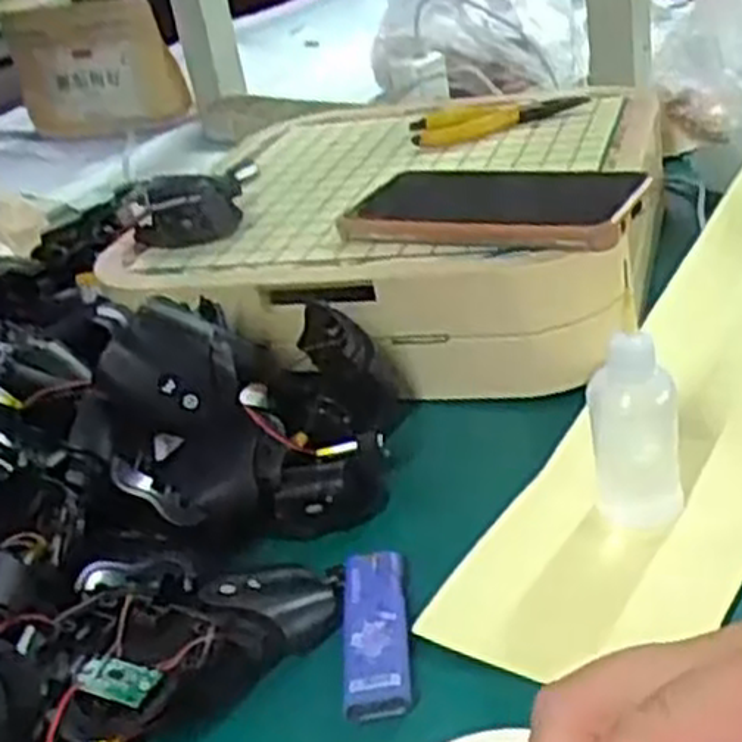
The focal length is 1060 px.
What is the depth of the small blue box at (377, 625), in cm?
41.0
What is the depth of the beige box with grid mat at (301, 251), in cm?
66.0
